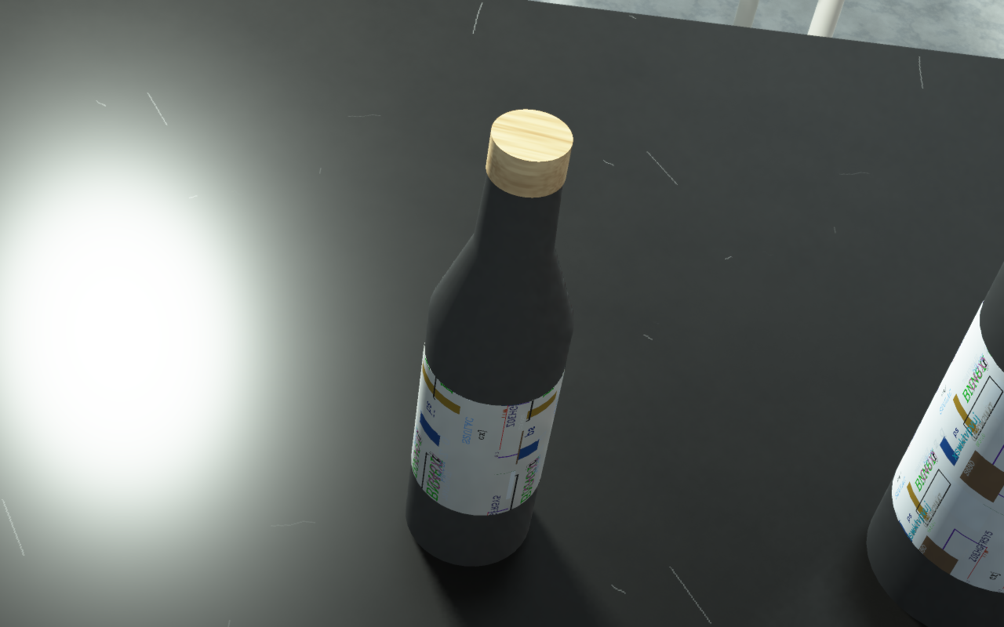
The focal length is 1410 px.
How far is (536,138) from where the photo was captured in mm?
510

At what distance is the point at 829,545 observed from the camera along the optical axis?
68.7 centimetres

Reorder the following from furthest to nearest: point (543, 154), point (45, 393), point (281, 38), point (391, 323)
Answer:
point (281, 38)
point (391, 323)
point (45, 393)
point (543, 154)

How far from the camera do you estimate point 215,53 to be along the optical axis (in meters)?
0.905

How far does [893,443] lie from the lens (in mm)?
739

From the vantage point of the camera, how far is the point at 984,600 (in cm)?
63.6

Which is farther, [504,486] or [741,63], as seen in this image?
[741,63]

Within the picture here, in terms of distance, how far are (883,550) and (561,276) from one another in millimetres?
230

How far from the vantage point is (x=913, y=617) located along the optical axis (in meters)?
0.663

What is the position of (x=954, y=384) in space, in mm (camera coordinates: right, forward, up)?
(192, 600, -30)

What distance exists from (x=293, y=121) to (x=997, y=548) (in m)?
0.480

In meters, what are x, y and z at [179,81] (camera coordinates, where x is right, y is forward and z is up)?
(-0.201, 0.880, 0.145)

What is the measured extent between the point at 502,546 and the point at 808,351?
230 mm

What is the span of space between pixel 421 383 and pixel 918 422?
29.9 centimetres

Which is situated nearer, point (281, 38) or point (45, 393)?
point (45, 393)

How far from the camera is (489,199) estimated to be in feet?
1.716

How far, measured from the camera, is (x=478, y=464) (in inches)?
23.62

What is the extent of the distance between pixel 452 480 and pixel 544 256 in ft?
0.411

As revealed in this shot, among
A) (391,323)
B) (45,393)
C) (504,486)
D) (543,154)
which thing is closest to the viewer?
(543,154)

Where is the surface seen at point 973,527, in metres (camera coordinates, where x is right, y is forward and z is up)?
(0.204, 0.610, -0.093)

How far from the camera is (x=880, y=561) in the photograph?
67.2cm

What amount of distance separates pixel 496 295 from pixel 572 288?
0.829ft
